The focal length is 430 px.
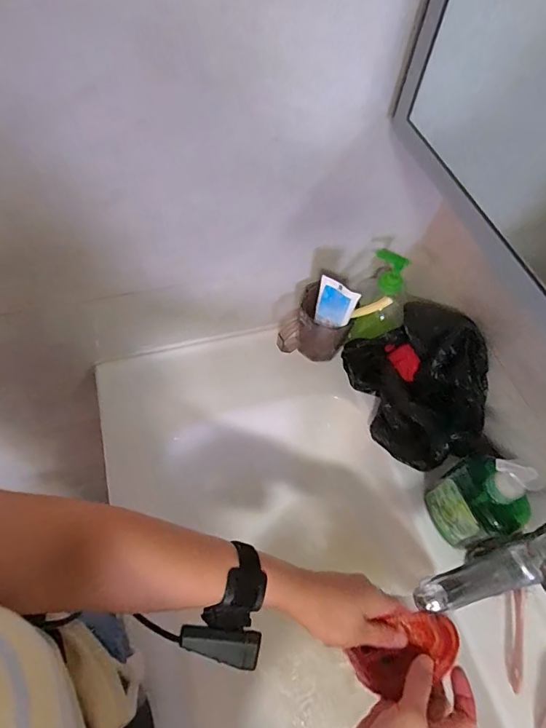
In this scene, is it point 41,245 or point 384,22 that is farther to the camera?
point 41,245

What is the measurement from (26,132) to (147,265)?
173 millimetres

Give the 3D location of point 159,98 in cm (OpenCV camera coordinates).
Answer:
(-9.3, -21.7, 35.1)

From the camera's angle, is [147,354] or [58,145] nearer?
[58,145]

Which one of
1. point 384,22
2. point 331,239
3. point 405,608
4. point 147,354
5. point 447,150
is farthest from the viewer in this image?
point 147,354

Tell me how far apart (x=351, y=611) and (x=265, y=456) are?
0.269 m

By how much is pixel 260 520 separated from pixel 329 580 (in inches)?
9.52

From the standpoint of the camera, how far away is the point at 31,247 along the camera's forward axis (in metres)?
0.445

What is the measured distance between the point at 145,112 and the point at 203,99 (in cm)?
5.0

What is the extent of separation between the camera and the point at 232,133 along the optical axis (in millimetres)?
407

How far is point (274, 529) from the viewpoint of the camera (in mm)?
637

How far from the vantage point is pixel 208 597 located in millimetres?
362

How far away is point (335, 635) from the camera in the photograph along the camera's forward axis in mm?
379

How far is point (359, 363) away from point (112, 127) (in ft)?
1.372

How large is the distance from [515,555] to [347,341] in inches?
13.38

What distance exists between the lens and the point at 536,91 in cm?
44.1

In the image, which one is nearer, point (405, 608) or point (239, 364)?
point (405, 608)

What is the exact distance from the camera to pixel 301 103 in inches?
15.60

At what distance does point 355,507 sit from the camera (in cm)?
63.3

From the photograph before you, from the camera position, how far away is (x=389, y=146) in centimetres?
45.1

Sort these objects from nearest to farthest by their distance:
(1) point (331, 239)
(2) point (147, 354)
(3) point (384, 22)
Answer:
(3) point (384, 22)
(1) point (331, 239)
(2) point (147, 354)

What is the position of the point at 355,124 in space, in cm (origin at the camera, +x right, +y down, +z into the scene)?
(8.2, -23.7, 42.5)

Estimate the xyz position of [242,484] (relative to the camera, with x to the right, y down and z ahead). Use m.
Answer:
(-0.045, 0.177, 0.630)
